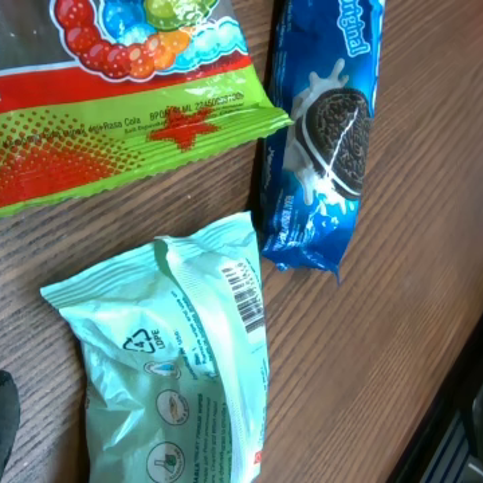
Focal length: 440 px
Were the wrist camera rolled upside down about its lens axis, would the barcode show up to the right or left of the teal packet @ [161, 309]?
Left.
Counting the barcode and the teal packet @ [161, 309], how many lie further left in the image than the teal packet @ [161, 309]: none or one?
None.
